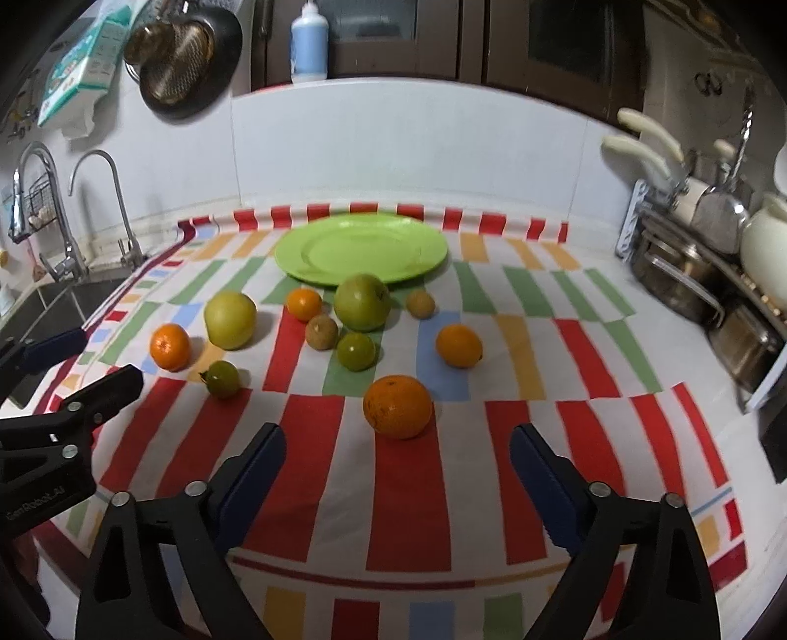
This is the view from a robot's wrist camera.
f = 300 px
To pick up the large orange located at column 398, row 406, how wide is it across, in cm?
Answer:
4.3 centimeters.
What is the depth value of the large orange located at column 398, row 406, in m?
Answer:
0.169 meters.
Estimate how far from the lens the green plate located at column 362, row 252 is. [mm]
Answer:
375 millimeters.
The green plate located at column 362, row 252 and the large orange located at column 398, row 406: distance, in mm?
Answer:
258 millimeters.
